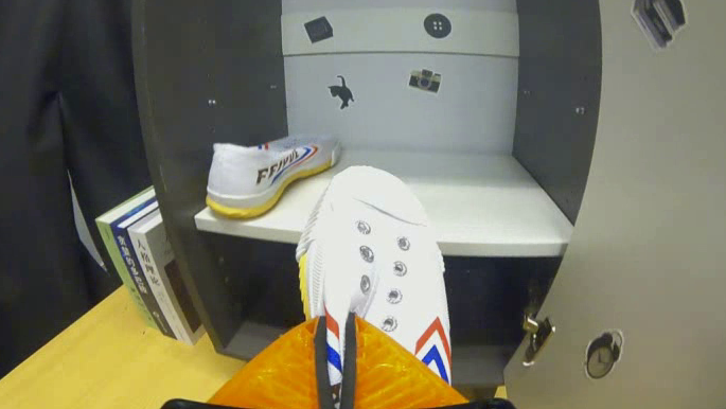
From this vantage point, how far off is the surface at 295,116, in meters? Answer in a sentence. The camera is separated from the surface at 295,116 by 0.489 meters.
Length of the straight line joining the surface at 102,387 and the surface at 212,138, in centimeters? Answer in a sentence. The actual distance between the surface at 102,387 and the surface at 212,138 is close to 47.4 centimeters.
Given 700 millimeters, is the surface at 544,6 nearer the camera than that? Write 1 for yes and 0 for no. 1
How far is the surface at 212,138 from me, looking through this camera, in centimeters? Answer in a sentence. Seen from the camera, the surface at 212,138 lies at a depth of 30.7 centimeters.
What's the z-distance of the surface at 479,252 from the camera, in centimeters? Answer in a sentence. Measured from the camera, the surface at 479,252 is 25.2 centimeters away.
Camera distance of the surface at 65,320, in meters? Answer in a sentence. The surface at 65,320 is at a depth of 0.625 meters.
